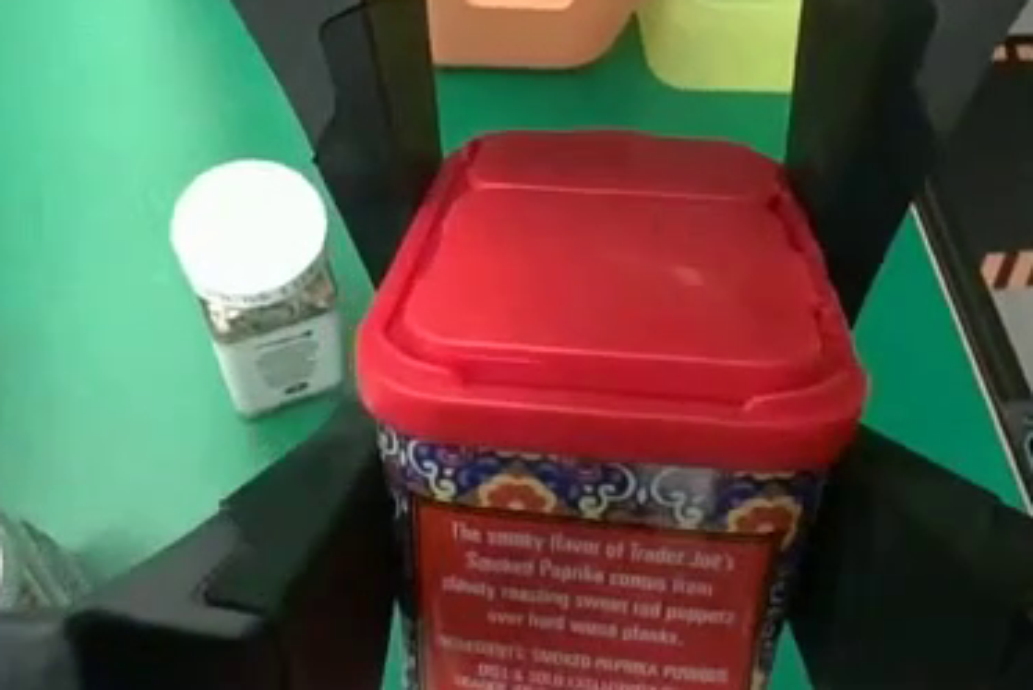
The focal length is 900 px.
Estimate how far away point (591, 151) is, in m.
0.116
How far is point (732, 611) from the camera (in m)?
0.084
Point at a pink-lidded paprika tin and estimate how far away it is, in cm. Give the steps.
Pixel: (610, 375)
Edges: (383, 453), (837, 453)
Size in pixels = 837 − 383 = 454 px
Actual size ≈ 3.9 cm
Depth = focal length × actual size ÷ size in pixels = 900 × 3.9 ÷ 454 = 7.7 cm
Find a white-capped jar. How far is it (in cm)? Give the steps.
Pixel: (247, 220)
Edges: (204, 302), (327, 259)
Size in pixels = √((327 − 204)² + (302 − 259)²) = 130 px
Actual size ≈ 3.8 cm
Depth = focal length × actual size ÷ size in pixels = 900 × 3.8 ÷ 130 = 26.3 cm
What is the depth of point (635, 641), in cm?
8.7
